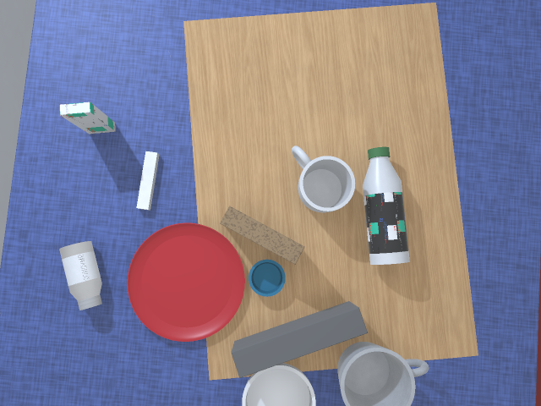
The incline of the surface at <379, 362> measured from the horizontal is 0 deg.
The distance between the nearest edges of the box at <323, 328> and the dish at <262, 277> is 4.5cm.
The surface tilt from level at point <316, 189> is 0 deg.
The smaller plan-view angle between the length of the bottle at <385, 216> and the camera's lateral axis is 85 deg.
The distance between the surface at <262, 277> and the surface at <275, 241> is 9.1cm.
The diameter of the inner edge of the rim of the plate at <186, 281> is 16.4cm.
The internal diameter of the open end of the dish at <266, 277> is 4.4cm.
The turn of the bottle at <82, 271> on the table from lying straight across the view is 74 deg.
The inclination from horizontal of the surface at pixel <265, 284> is 0 deg.
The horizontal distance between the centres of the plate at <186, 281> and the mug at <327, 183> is 23.4cm.
